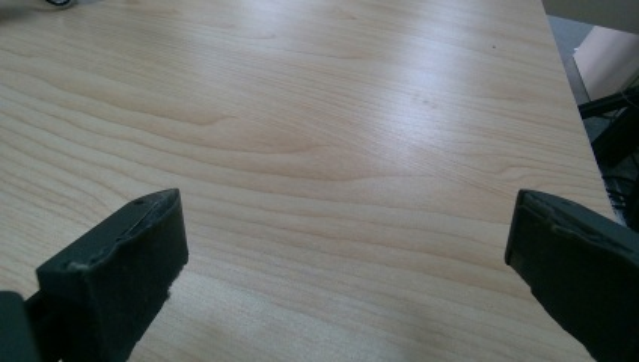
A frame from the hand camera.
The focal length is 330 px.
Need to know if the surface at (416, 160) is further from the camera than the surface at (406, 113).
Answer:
No.
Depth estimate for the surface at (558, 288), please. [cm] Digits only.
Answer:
7.3
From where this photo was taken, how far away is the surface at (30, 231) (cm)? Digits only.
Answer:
12.5
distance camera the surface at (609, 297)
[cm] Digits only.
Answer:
6.2
